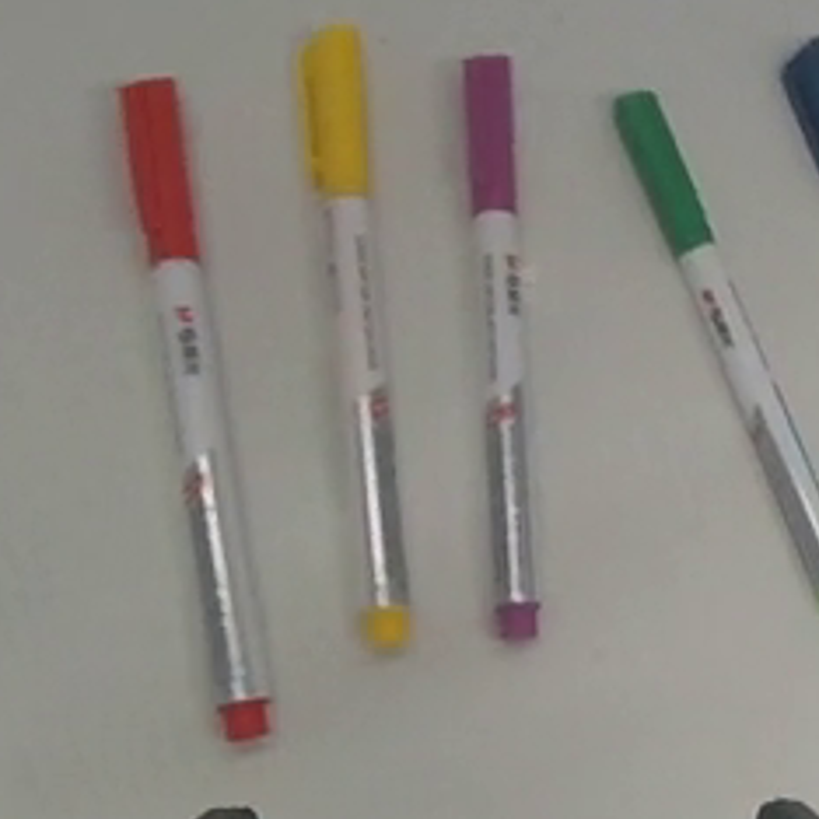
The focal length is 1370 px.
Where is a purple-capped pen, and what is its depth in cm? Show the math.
Pixel: (488, 103)
Endpoints: (486, 57), (516, 637)
Apparent size = sqrt((516 - 486)^2 + (637 - 57)^2) = 581 px
Real size ≈ 13.8 cm
Distance = focal length * real size / apparent size = 1370 * 13.8 / 581 = 32.5 cm
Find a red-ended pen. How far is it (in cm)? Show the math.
Pixel: (148, 103)
Endpoints: (146, 82), (249, 739)
Apparent size = sqrt((249 - 146)^2 + (739 - 82)^2) = 665 px
Real size ≈ 13.9 cm
Distance = focal length * real size / apparent size = 1370 * 13.9 / 665 = 28.6 cm
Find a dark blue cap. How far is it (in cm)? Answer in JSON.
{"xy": [810, 75], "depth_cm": 36.6}
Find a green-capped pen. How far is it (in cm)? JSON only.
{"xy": [645, 134], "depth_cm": 33.9}
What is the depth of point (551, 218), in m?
0.332
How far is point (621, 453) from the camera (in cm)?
32.9
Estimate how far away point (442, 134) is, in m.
0.323
